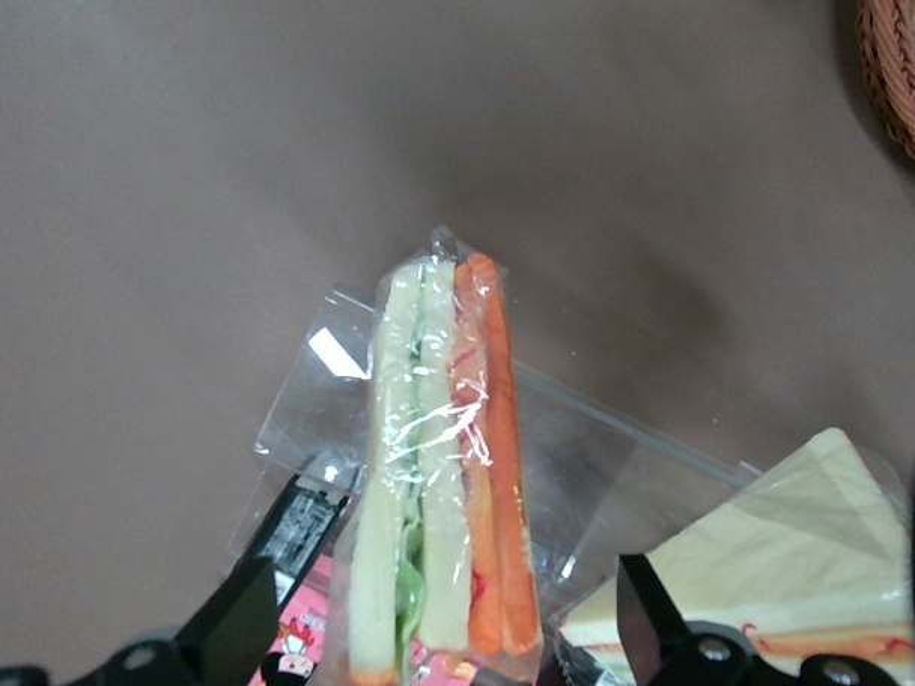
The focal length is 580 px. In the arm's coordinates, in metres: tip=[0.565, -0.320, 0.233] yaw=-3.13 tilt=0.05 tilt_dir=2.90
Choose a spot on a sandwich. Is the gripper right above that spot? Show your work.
Sandwich: at (444, 480)
Going straight down, the gripper lands at: (452, 554)
Offset right in the image ≈ -0.002 m
Offset up in the image ≈ 0.015 m
Image right, in the arm's axes = (cos(yaw), sin(yaw)) = (cos(-3.13), sin(-3.13)) = (-1.000, -0.012)
Image up, in the arm's axes = (-sin(yaw), cos(yaw)) = (0.012, -1.000)
Move = offset right · image right + offset up · image up = -0.002 · (-1.000, -0.012) + 0.015 · (0.012, -1.000) = (0.002, -0.015) m
Target = tip + move = (0.565, -0.320) + (0.002, -0.015) = (0.567, -0.335) m
Distance to move = √(0.002² + (-0.015)²) = 0.015 m
Lined up (within 0.02 m)? 0.015 < 0.02, so yes
